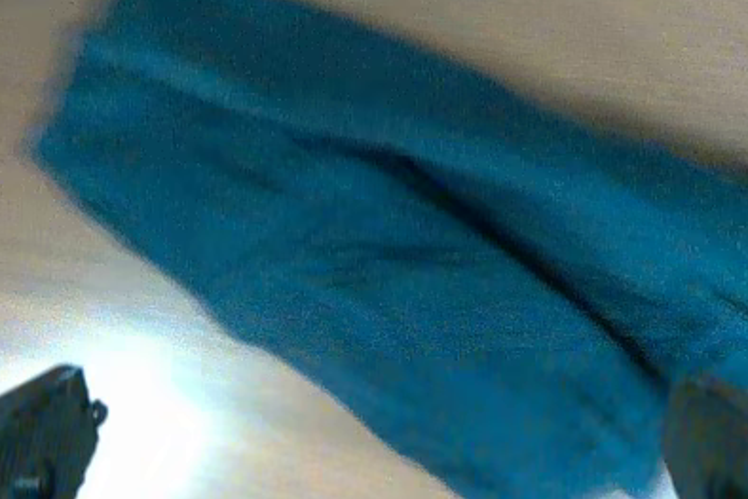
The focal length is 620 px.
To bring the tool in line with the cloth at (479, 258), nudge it right.
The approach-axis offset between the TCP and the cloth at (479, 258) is 10in.
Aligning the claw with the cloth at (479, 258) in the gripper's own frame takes 2in right and 5in down.
